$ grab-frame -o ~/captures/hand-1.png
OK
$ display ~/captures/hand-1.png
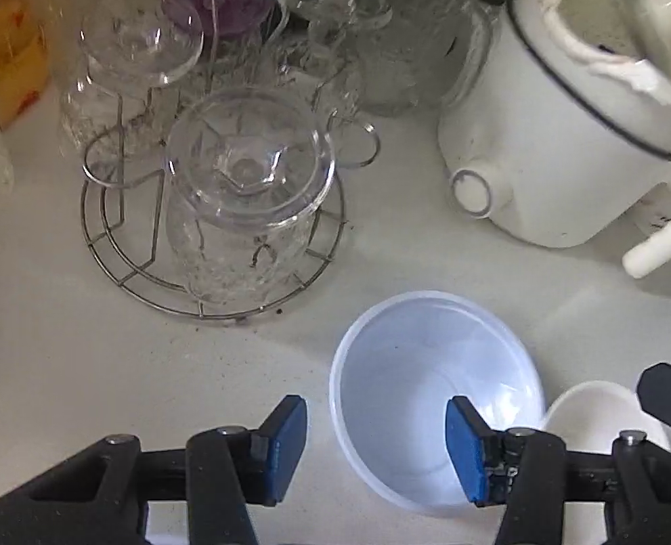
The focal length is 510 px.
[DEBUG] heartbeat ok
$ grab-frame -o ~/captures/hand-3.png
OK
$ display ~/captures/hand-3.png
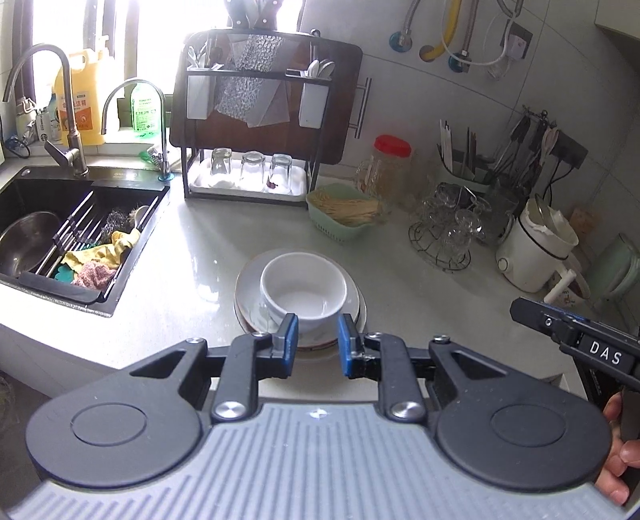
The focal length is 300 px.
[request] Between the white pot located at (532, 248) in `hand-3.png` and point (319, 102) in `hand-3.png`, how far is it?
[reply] 567 mm
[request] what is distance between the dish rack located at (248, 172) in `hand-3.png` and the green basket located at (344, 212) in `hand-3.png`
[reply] 253 mm
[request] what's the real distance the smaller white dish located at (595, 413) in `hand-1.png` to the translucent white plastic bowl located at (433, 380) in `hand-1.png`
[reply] 109 mm
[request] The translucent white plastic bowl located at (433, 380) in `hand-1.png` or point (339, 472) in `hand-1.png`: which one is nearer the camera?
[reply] point (339, 472) in `hand-1.png`
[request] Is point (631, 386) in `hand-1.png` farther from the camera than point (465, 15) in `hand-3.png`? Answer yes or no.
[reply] no
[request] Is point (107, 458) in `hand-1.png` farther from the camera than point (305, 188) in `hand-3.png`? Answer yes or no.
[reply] no
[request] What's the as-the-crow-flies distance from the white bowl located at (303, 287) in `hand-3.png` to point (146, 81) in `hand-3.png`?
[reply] 543 mm
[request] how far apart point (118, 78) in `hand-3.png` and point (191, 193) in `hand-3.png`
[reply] 510 mm
